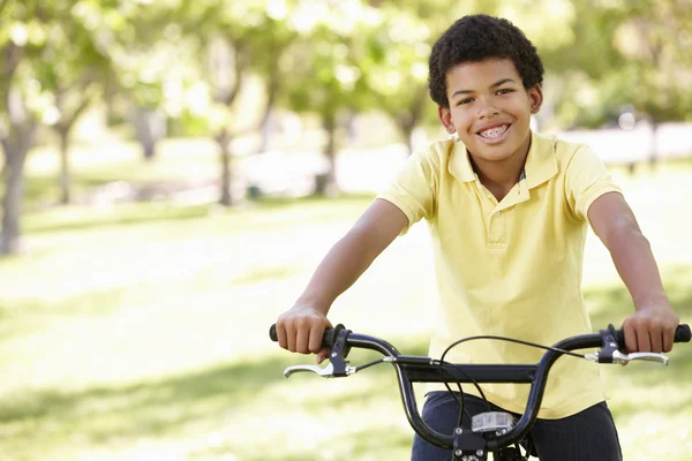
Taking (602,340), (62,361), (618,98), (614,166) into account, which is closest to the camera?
(602,340)

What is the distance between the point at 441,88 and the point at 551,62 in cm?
4043

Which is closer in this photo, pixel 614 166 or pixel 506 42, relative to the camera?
pixel 506 42

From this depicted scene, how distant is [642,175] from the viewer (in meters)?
30.4

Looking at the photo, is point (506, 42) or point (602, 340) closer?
point (602, 340)

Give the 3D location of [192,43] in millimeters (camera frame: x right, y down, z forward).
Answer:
(-4260, -5186, 30828)

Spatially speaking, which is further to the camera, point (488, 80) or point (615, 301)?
point (615, 301)

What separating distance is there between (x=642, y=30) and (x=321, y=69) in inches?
1104

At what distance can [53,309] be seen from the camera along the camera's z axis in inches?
599

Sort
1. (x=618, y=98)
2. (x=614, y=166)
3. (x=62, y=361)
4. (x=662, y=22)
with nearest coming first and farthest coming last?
1. (x=62, y=361)
2. (x=662, y=22)
3. (x=614, y=166)
4. (x=618, y=98)

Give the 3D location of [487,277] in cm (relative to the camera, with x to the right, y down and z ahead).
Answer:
(42, 14, 329)

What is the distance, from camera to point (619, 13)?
27828mm

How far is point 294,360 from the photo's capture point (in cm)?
1027

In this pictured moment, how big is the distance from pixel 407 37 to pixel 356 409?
2.82 m

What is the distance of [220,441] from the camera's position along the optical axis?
740cm

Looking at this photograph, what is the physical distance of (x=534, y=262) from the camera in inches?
127

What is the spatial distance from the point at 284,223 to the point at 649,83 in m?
15.3

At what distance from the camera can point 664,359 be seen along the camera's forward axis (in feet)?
7.94

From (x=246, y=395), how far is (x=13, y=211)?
14959mm

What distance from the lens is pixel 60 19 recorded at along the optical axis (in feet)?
52.9

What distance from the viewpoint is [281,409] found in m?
8.30

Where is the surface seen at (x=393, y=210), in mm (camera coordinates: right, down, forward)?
(141, -59, 3275)

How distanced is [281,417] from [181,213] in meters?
23.6
